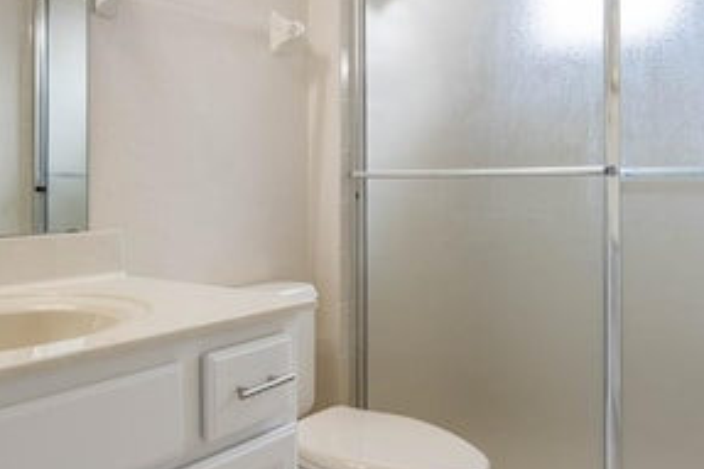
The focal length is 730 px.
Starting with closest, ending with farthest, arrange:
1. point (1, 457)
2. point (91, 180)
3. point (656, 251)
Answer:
1. point (1, 457)
2. point (91, 180)
3. point (656, 251)

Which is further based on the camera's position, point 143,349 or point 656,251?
point 656,251

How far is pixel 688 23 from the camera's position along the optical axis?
168cm

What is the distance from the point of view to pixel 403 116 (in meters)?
2.09

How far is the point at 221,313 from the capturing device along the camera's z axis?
1128 millimetres

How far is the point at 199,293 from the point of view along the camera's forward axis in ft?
4.30

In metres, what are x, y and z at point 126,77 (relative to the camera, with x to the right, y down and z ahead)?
(-0.50, -0.35, 1.55)

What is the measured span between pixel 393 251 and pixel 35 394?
1.38m

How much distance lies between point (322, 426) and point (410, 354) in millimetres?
458

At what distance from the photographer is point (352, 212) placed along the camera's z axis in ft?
7.06

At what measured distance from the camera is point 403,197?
82.5 inches

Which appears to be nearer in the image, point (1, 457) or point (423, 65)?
point (1, 457)

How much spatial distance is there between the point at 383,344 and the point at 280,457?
0.94 meters

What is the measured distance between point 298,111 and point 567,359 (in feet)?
3.20

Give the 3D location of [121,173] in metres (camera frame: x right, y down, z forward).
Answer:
(-0.51, -0.14, 1.55)

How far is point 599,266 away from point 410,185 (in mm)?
539

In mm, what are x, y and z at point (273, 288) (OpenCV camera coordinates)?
(-210, 137, 1894)

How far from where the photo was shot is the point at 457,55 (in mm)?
1991

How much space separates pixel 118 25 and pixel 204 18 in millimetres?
275

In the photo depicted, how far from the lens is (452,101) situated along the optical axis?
2.01 m

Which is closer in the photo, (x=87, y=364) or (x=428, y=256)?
(x=87, y=364)

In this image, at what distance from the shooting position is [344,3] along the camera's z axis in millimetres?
2112

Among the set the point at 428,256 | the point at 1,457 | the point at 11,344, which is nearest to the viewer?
the point at 1,457
